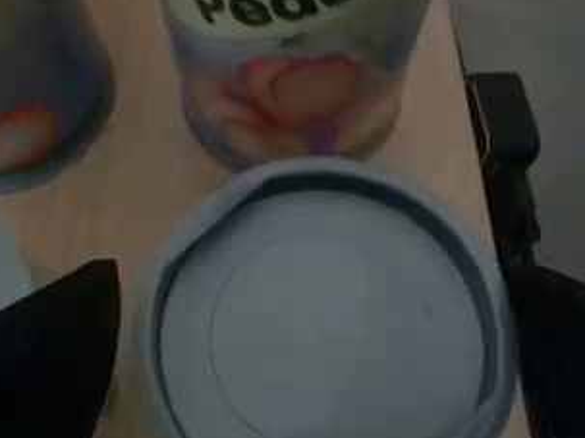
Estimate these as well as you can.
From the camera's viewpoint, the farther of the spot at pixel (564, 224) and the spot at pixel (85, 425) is the spot at pixel (564, 224).
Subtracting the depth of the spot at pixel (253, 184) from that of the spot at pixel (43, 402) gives -1.4 in.
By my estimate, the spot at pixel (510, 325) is 4.2 in from the camera.
